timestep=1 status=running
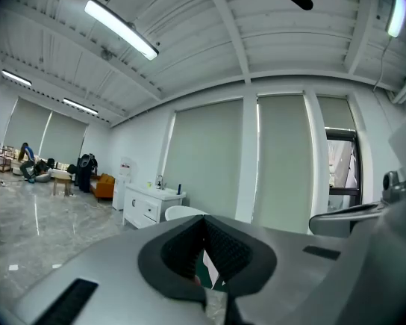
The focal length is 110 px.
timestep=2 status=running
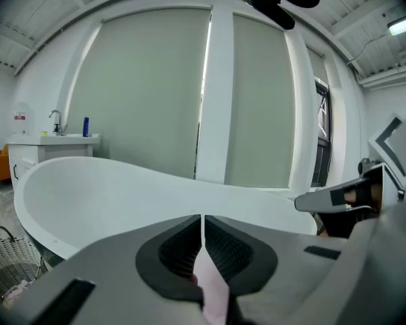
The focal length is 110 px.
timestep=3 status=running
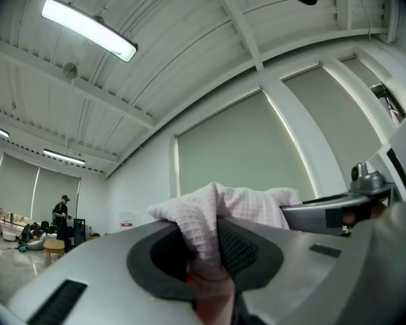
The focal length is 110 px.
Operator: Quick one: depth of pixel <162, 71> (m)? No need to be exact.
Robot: 1.2
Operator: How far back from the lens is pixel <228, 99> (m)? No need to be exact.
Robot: 1.4
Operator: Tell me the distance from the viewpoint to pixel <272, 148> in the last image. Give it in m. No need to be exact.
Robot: 1.0
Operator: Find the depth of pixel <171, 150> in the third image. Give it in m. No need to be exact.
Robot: 1.8
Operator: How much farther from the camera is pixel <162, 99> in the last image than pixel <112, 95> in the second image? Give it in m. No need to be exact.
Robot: 0.8
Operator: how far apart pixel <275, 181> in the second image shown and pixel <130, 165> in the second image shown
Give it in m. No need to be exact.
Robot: 1.3
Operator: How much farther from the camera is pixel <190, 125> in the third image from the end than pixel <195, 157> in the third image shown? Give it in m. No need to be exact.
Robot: 0.6
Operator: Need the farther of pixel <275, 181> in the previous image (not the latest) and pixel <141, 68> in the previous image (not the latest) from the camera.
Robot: pixel <275, 181> in the previous image (not the latest)
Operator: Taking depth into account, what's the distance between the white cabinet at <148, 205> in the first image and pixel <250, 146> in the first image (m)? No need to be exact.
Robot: 1.6
